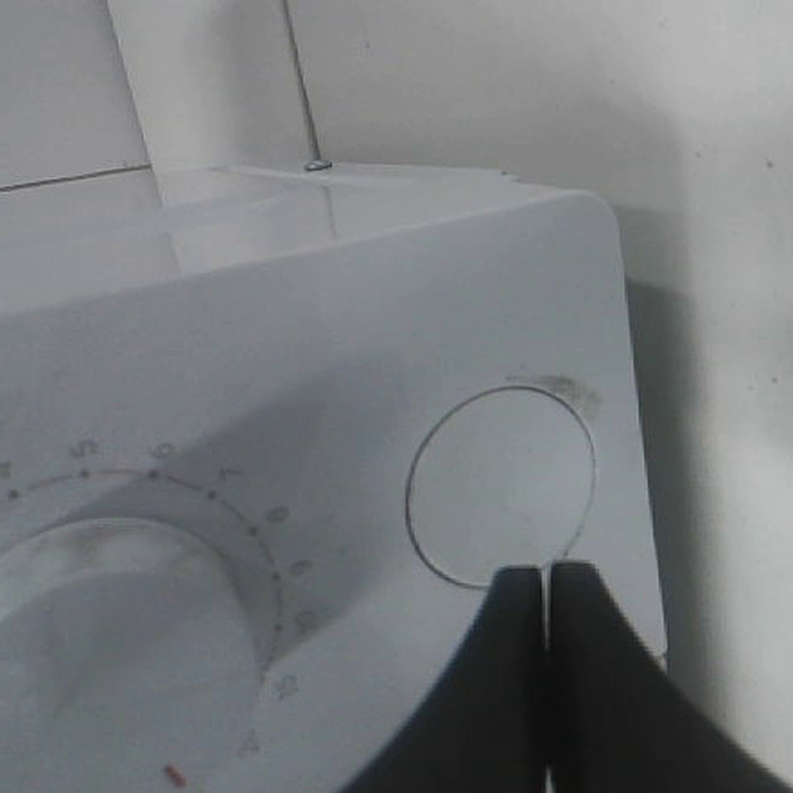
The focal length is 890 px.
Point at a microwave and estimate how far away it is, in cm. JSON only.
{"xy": [357, 395], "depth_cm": 13.4}
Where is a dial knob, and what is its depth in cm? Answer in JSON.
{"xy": [79, 666], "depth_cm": 10.8}
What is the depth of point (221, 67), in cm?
47.7
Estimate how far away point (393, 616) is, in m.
0.145
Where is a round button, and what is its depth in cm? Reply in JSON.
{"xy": [501, 481], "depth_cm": 14.9}
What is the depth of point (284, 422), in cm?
12.9
